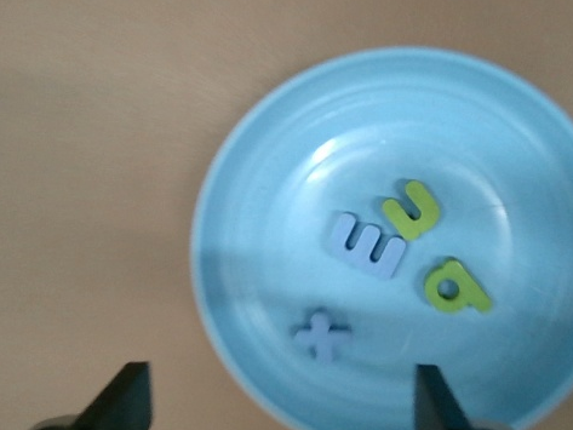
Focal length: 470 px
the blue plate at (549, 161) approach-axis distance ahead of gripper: 6 centimetres
